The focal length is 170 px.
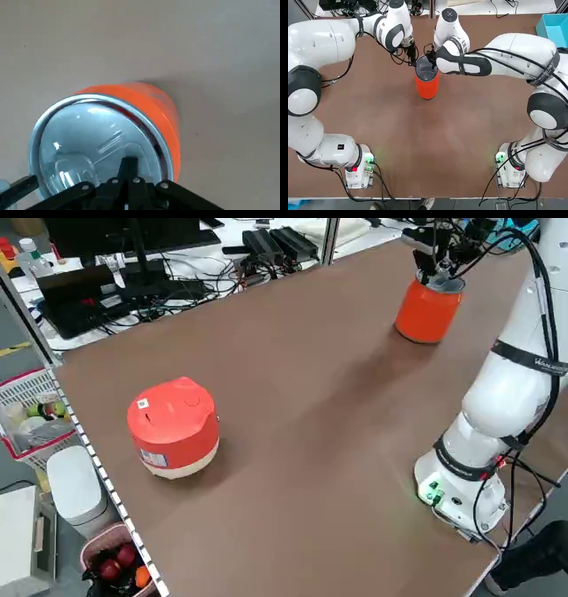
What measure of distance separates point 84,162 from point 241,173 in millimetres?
333

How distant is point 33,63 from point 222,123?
18.03 inches

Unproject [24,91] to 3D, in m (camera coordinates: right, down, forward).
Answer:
(-0.298, -0.037, 0.431)

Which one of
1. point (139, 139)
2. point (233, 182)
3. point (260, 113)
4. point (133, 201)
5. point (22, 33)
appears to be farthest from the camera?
point (22, 33)

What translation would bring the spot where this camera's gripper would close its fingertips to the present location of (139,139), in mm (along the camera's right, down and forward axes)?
(7, -23, 1)

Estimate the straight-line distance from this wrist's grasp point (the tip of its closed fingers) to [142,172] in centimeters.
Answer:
1.4

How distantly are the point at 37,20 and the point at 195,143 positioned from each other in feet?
1.506

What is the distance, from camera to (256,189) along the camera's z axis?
349 mm

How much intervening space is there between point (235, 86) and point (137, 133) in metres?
0.263

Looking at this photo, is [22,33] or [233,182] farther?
[22,33]

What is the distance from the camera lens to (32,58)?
41.3cm

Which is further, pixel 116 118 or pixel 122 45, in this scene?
pixel 122 45

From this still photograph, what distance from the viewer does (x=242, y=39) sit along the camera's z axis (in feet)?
1.028

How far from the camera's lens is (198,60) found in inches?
13.22

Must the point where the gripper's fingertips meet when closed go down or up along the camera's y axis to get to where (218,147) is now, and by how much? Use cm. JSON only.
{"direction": "down", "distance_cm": 3.3}

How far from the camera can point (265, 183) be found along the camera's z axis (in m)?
0.343

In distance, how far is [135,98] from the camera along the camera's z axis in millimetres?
180

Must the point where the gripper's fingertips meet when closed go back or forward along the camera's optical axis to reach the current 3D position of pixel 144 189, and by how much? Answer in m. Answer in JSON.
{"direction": "back", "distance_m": 0.057}

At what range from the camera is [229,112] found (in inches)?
13.27

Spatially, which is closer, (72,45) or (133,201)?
(133,201)

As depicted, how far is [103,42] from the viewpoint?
37.0cm

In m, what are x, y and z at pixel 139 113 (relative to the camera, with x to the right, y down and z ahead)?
(-0.002, 0.008, 0.156)

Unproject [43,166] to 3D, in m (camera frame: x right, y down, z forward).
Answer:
(-0.108, 0.068, 0.187)

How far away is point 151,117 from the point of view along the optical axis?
6.67 inches

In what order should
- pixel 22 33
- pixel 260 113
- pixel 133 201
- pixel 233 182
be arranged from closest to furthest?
pixel 133 201
pixel 260 113
pixel 233 182
pixel 22 33

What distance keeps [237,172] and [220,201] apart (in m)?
0.078

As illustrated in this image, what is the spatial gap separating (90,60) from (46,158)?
0.840 feet
